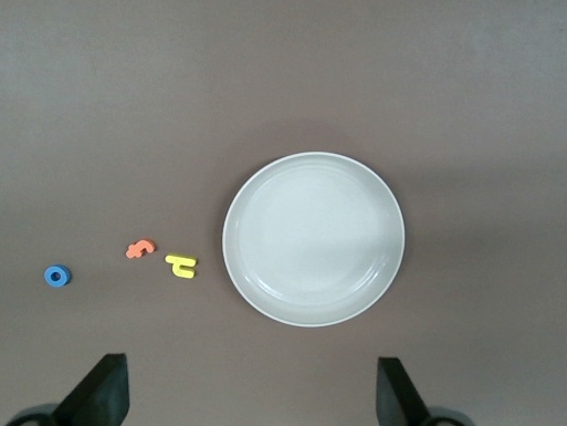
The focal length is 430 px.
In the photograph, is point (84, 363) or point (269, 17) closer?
point (269, 17)

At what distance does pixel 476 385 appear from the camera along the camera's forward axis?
53.7cm

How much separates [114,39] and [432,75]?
330 millimetres

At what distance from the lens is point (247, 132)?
17.92 inches

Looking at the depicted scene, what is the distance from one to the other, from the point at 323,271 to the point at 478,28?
306 mm

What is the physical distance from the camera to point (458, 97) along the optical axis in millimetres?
454

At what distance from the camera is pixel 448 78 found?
0.449 metres

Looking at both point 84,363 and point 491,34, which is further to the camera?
point 84,363

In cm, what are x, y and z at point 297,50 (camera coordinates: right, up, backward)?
(1.5, 16.7, -43.7)

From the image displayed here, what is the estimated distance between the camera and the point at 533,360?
0.531 metres

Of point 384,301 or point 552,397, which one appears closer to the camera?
point 384,301

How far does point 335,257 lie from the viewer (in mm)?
487

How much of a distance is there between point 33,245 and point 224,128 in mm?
252

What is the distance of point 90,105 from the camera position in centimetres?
44.3

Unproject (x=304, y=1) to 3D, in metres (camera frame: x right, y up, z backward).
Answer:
(0.021, 0.212, -0.427)

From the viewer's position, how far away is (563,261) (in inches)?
19.77

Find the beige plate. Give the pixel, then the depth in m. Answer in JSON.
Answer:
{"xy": [314, 238], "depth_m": 0.481}

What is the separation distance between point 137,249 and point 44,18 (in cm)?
25.2
